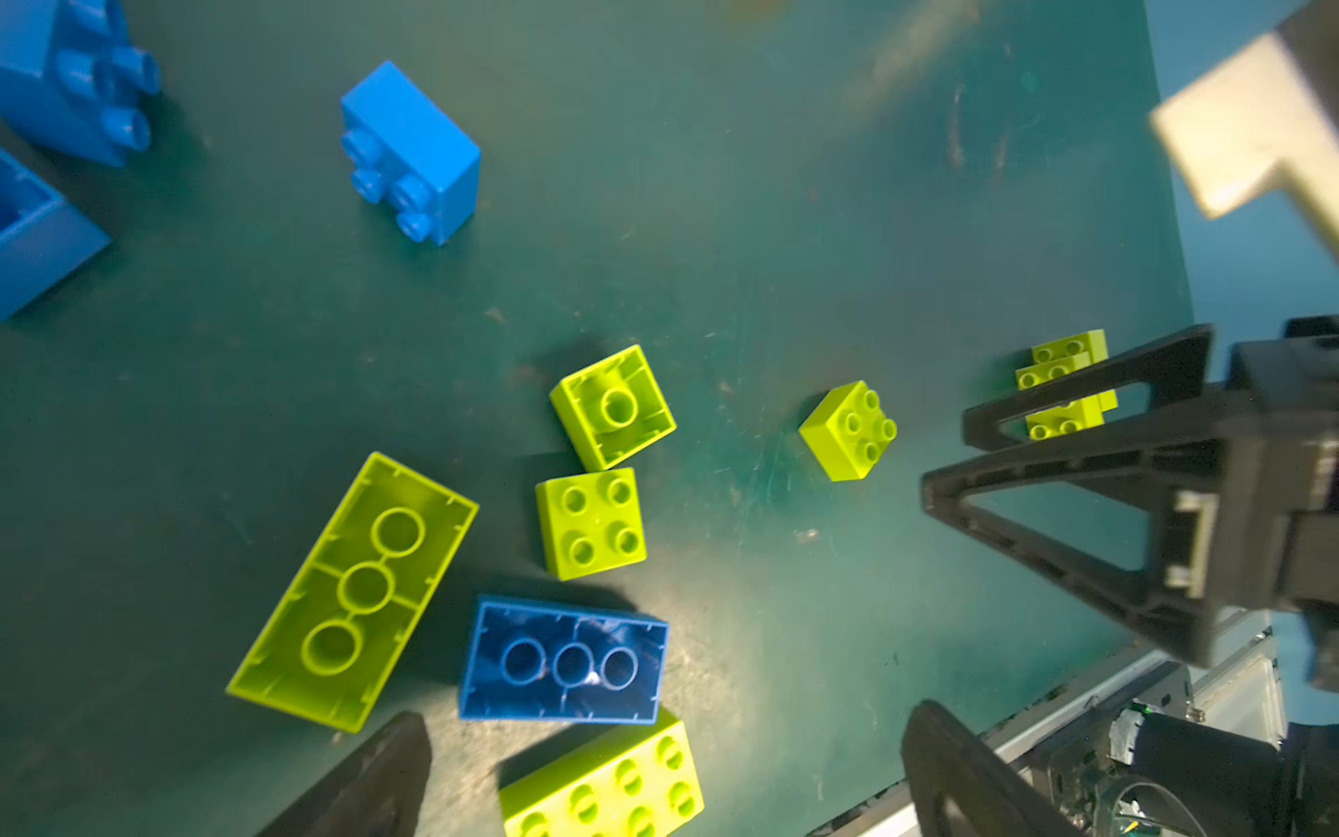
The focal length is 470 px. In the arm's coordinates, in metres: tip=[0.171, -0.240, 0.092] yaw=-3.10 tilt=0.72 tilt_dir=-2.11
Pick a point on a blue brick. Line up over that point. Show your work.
Blue brick: pixel (560, 664)
Where the gripper would land: (570, 642)
Gap right in the picture ~ -0.002 m
Gap up in the picture ~ -0.007 m
Picture right, in the arm's axes = (cos(yaw), sin(yaw)) = (cos(-3.10), sin(-3.10)) = (-0.999, -0.042)
Picture up, in the arm's axes = (-sin(yaw), cos(yaw)) = (0.042, -0.999)
Move = gap right * picture right + gap up * picture up = -0.002 * (-0.999, -0.042) + (-0.007) * (0.042, -0.999) = (0.002, 0.007) m
Target = tip + move = (0.171, -0.240) + (0.002, 0.007) = (0.173, -0.233) m
Length of the move = sqrt(0.002**2 + 0.007**2) = 0.007 m
Lined up already (within 0.02 m)? 0.007 < 0.02, so yes
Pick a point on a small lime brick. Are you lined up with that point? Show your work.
Small lime brick: pixel (848, 431)
Where the gripper would land: (570, 642)
Gap right in the picture ~ 0.122 m
Gap up in the picture ~ 0.071 m
Picture right, in the arm's axes = (cos(yaw), sin(yaw)) = (cos(-3.10), sin(-3.10)) = (-0.999, -0.042)
Picture up, in the arm's axes = (-sin(yaw), cos(yaw)) = (0.042, -0.999)
Move = gap right * picture right + gap up * picture up = 0.122 * (-0.999, -0.042) + 0.071 * (0.042, -0.999) = (-0.119, -0.076) m
Target = tip + move = (0.171, -0.240) + (-0.119, -0.076) = (0.052, -0.316) m
Length of the move = sqrt((-0.119)**2 + (-0.076)**2) = 0.141 m
Lined up (within 0.02 m)? 0.141 >= 0.02, so no
